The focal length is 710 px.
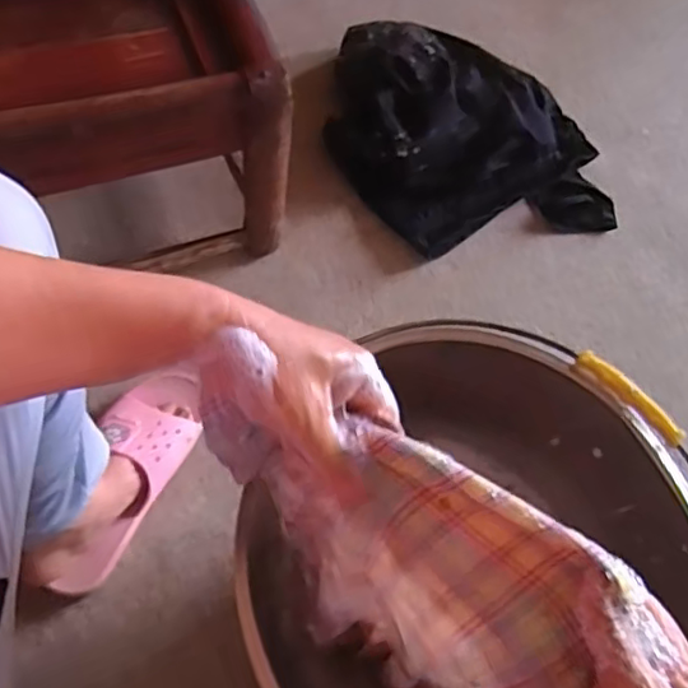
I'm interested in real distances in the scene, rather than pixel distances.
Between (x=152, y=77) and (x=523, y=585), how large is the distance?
553mm

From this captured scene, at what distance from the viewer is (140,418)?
29.30 inches

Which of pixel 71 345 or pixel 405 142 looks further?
pixel 405 142

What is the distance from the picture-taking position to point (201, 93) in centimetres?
64.5

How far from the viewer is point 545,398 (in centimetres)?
65.7

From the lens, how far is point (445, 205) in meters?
0.936

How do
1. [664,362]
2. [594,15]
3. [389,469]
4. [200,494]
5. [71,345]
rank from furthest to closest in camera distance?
[594,15] > [664,362] > [200,494] > [389,469] > [71,345]

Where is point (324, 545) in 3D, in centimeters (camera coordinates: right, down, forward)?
(-1.1, 11.7, 41.7)

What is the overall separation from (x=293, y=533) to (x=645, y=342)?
24.89 inches

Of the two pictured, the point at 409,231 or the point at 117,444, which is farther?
the point at 409,231

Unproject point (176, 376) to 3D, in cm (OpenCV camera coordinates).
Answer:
(-18.9, 3.6, 80.1)

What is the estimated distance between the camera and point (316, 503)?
39.6 cm

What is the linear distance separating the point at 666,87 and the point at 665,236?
0.955 feet

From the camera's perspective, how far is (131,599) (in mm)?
711

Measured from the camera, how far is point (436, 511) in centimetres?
36.2

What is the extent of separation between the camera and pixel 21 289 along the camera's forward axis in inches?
12.15

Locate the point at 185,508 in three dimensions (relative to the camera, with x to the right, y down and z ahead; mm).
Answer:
(-167, 173, 753)

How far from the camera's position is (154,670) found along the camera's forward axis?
0.686 m

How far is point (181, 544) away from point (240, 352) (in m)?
0.460

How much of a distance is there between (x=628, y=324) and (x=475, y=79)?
0.413 meters

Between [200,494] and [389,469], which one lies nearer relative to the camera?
[389,469]

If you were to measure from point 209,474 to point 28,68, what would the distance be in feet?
1.455

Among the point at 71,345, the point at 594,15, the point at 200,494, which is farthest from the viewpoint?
the point at 594,15
